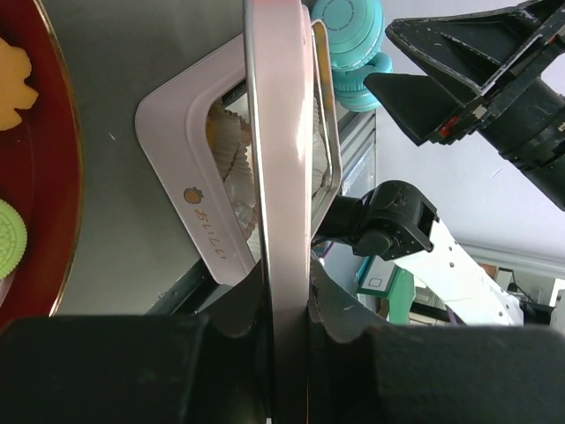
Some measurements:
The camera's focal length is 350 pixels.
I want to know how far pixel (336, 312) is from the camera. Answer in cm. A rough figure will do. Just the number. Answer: 8
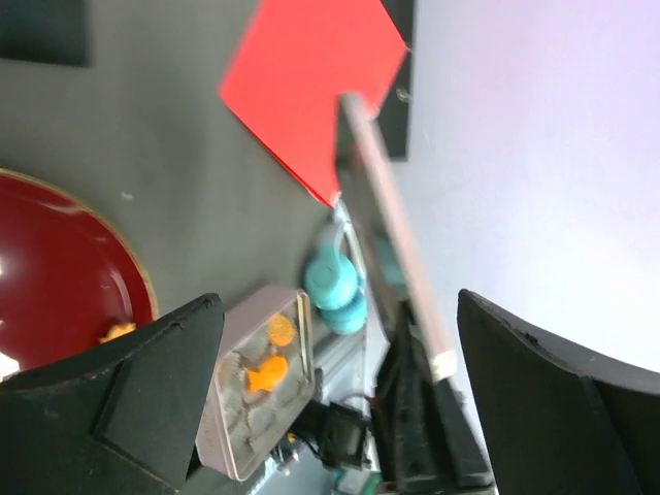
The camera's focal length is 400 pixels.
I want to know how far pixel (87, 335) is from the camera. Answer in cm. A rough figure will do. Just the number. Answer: 33
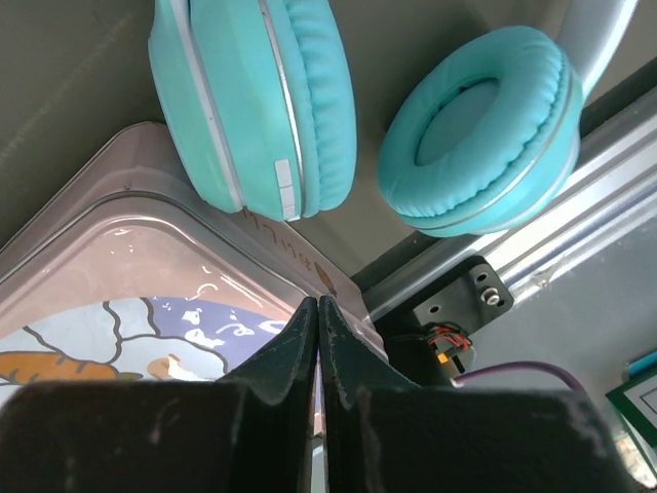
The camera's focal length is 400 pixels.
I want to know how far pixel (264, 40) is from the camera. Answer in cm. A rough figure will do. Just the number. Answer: 10
